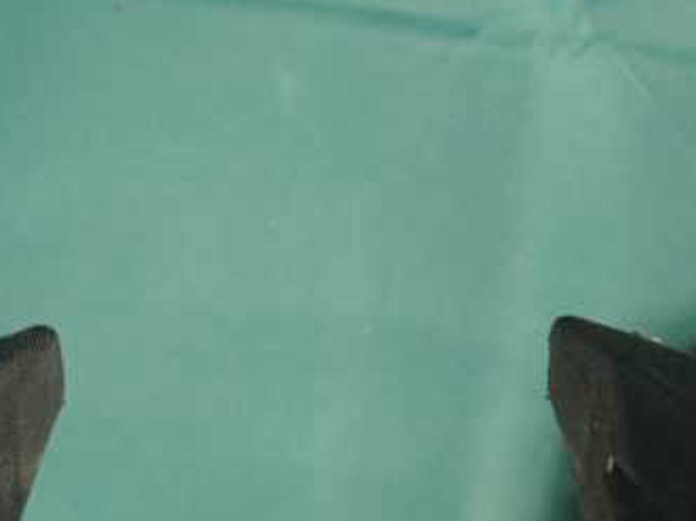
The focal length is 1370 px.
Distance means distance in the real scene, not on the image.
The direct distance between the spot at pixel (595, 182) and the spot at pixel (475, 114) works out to 4 centimeters.
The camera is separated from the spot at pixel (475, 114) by 36 centimeters.
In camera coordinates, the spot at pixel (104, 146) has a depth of 36 centimeters.
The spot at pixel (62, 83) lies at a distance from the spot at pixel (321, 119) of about 7 centimeters.
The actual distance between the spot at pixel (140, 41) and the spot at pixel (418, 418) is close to 13 centimeters.
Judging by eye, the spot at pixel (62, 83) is 36 centimeters from the camera.
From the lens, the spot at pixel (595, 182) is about 37 centimeters away.
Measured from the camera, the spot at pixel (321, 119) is 36 centimeters away.
